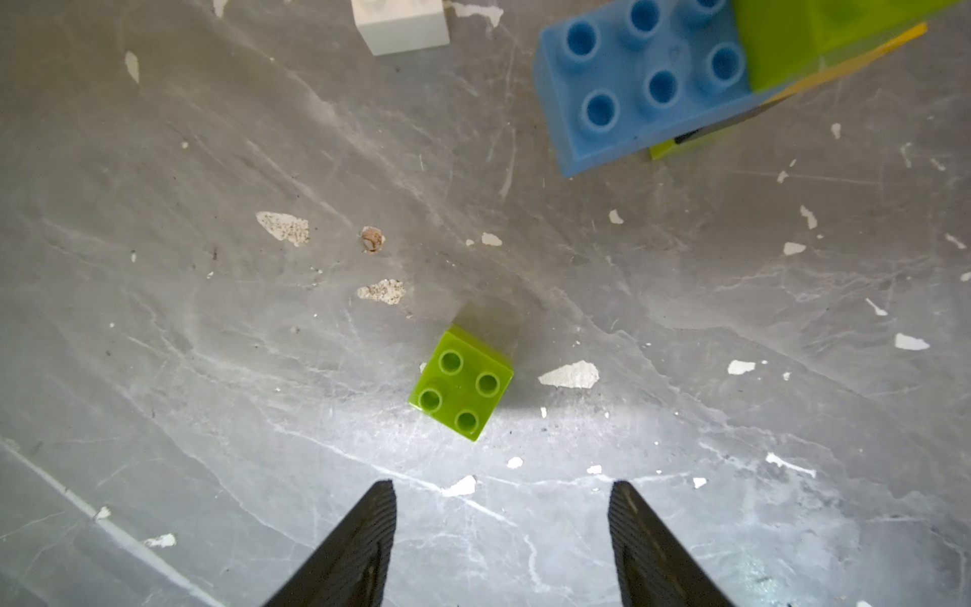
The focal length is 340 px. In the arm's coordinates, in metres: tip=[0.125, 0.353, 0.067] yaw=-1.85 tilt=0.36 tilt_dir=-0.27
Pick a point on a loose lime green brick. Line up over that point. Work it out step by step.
Loose lime green brick: at (461, 383)
Going straight down, the gripper lands at: (500, 408)
Offset right in the image ≈ -0.015 m
Offset up in the image ≈ 0.017 m
Image right, in the arm's axes = (cos(yaw), sin(yaw)) = (cos(-1.85), sin(-1.85)) = (-0.276, -0.961)
Image up, in the arm's axes = (-sin(yaw), cos(yaw)) = (0.961, -0.276)
Move = offset right × image right + offset up × image up = -0.015 × (-0.276, -0.961) + 0.017 × (0.961, -0.276) = (0.020, 0.010) m
Target = tip + move = (0.125, 0.353) + (0.020, 0.010) = (0.145, 0.363) m
Length of the move = √(0.020² + 0.010²) = 0.022 m
Lined up before moving (within 0.02 m)? 0.022 ≥ 0.02, so no
